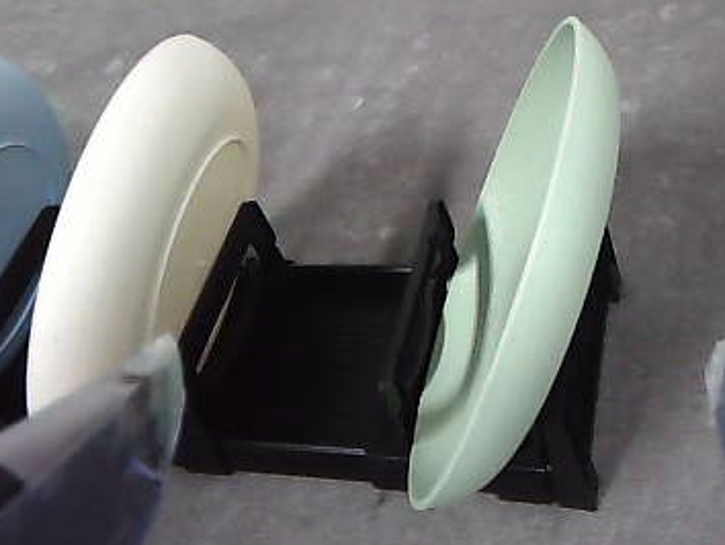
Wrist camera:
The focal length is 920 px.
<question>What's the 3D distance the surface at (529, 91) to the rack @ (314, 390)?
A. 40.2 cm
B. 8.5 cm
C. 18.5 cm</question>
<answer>C</answer>
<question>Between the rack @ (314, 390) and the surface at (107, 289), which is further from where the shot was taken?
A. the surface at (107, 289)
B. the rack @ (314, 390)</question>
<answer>B</answer>
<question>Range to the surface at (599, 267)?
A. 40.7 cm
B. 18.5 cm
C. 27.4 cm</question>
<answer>A</answer>
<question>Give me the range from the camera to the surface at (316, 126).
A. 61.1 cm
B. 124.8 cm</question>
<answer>A</answer>
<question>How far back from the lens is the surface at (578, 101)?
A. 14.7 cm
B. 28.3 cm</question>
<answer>B</answer>
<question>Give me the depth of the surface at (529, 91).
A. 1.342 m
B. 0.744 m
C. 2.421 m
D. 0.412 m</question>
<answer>D</answer>
